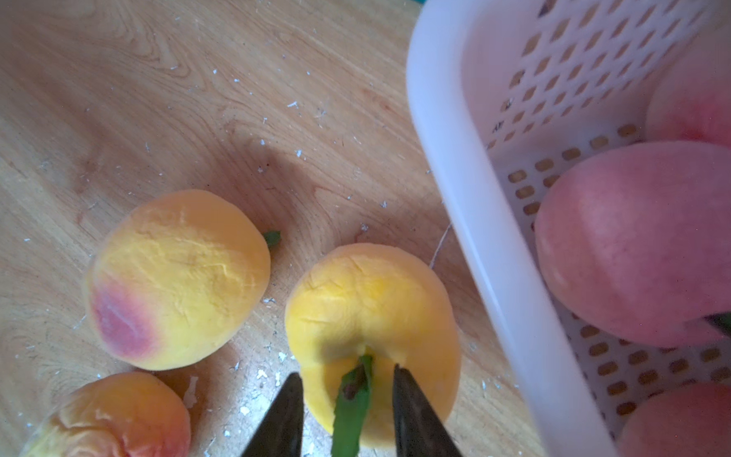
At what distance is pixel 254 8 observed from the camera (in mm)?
198

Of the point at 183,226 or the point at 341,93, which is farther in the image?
the point at 341,93

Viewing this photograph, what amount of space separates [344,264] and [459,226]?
51 millimetres

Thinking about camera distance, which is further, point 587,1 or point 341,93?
point 341,93

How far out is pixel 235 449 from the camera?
0.168 meters

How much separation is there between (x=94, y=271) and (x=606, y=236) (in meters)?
0.196

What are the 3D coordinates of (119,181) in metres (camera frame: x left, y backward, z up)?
(0.180, -0.191, 0.032)

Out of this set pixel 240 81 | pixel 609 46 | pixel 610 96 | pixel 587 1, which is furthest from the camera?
pixel 240 81

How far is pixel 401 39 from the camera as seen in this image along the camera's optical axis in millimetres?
188

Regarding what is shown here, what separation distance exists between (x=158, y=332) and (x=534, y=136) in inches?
7.97

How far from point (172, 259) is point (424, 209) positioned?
0.441 ft

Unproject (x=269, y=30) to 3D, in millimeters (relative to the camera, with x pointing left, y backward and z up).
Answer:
(70, -195, 133)

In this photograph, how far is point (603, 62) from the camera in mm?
129

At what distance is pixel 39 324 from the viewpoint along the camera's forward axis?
0.185 m

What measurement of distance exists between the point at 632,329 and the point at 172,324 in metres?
0.174

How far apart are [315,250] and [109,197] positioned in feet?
0.522

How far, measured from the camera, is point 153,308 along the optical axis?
0.335ft

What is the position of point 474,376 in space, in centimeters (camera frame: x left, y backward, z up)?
(-6.2, -16.4, -7.9)

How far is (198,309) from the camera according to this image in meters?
0.108

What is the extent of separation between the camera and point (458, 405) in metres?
0.163

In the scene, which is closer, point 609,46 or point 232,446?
point 609,46

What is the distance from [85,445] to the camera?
4.46 inches

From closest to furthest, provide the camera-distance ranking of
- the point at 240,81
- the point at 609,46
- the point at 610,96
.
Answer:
the point at 609,46 → the point at 610,96 → the point at 240,81
